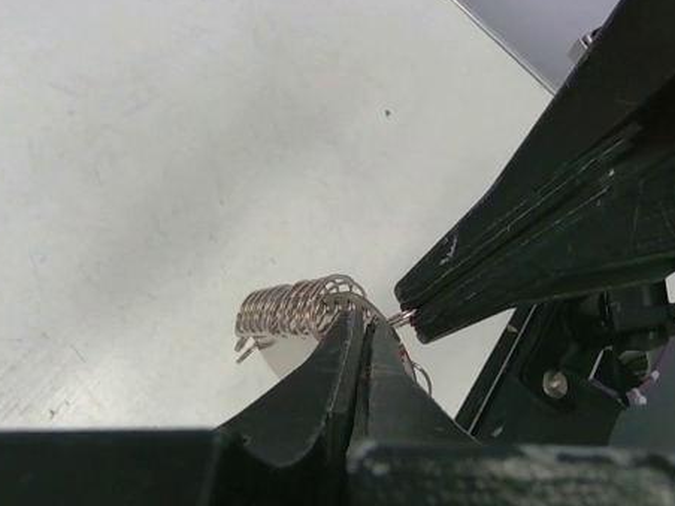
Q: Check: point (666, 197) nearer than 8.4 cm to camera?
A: no
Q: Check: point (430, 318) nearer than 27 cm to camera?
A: yes
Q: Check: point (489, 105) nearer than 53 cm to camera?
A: no
